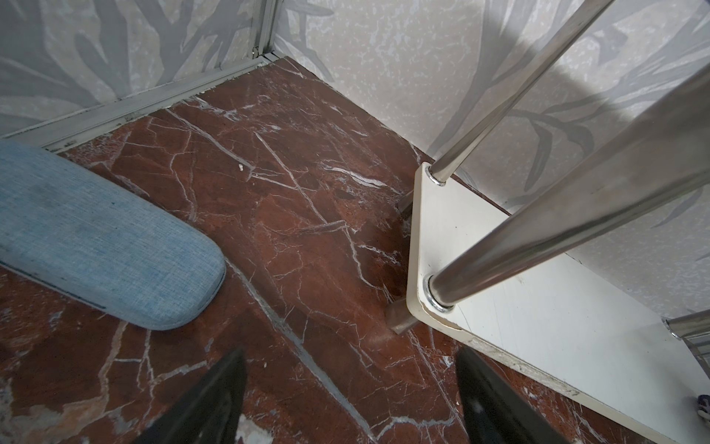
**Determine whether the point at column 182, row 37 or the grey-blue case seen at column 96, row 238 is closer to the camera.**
The grey-blue case seen at column 96, row 238

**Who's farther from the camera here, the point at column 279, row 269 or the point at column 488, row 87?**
The point at column 488, row 87

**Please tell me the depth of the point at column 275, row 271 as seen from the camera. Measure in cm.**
22 cm

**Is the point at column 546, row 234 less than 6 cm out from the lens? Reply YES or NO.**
NO

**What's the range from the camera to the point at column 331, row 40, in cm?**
47 cm

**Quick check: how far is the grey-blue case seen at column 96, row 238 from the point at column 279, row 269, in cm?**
12 cm

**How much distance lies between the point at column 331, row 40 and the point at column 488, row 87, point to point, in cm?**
30 cm

